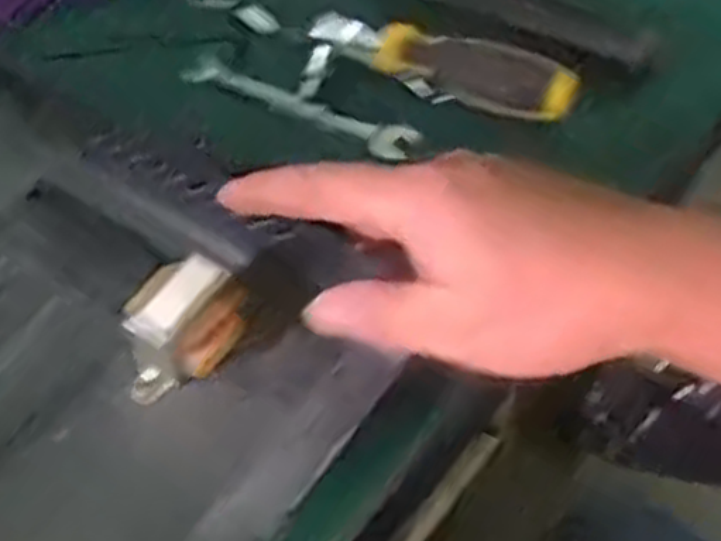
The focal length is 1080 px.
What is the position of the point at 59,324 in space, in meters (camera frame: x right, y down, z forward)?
(-0.111, 0.020, 0.396)

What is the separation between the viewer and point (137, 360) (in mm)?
387

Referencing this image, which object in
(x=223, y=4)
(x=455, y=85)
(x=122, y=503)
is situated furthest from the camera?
(x=223, y=4)

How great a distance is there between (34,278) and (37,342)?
1.19 inches

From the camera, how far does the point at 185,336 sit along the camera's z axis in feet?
1.20

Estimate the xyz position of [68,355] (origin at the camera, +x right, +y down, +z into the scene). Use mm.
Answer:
(-106, 31, 388)

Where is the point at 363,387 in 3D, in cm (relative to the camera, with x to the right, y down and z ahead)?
(0.1, 4.1, 37.7)

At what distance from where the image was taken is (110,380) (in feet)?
1.26

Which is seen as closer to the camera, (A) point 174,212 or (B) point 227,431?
(B) point 227,431

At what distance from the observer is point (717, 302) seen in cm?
32.1

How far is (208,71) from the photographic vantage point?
50.4 centimetres

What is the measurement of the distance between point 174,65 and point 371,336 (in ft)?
0.71

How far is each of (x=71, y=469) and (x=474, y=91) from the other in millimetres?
235

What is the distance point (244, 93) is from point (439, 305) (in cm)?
20.4

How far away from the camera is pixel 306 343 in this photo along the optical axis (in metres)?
0.38

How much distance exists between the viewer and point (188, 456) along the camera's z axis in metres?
0.37

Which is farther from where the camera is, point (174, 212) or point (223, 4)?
point (223, 4)

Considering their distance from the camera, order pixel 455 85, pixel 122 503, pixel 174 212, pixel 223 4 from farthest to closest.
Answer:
pixel 223 4 > pixel 455 85 > pixel 174 212 > pixel 122 503

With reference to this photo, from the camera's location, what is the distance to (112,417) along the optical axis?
1.235ft

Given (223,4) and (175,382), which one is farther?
(223,4)

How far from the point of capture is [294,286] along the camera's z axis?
401mm

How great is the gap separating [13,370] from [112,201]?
0.275 feet

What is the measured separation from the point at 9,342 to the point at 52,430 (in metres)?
0.04
